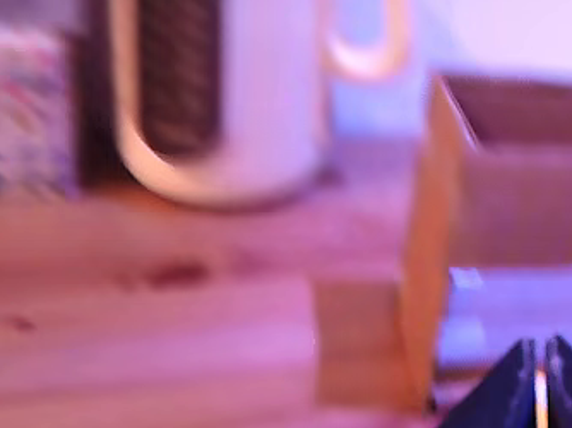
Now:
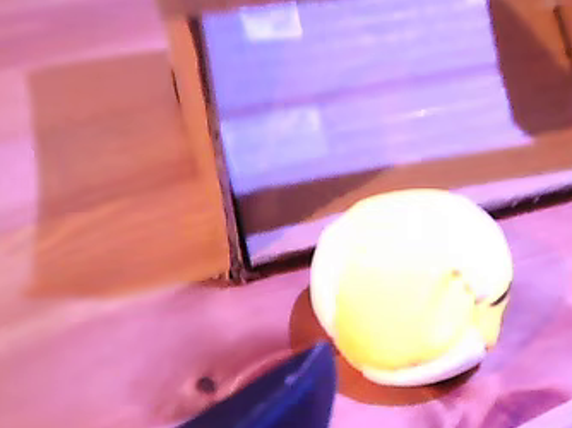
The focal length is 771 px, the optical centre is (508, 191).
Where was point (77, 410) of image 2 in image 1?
out of view
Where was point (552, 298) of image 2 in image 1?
out of view
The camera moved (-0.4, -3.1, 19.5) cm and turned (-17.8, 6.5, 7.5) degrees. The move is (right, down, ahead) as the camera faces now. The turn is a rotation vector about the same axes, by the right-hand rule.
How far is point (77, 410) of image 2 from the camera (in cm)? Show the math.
In image 1: out of view, so can't triangulate
Depth by eye ≈ 21.2 cm
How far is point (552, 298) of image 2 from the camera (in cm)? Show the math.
In image 1: out of view, so can't triangulate
Depth by eye ≈ 25.1 cm
